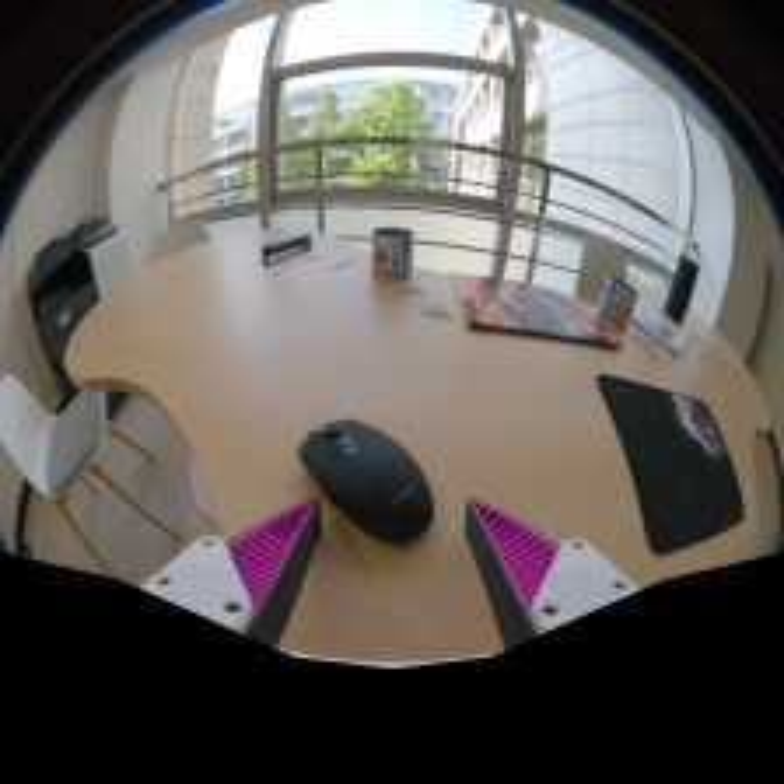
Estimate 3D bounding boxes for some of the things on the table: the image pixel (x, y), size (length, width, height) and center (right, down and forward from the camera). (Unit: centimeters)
- black computer mouse: [355, 463]; [10.1, 5.5, 3.8]; [-1.8, 6.0, 20.0] cm

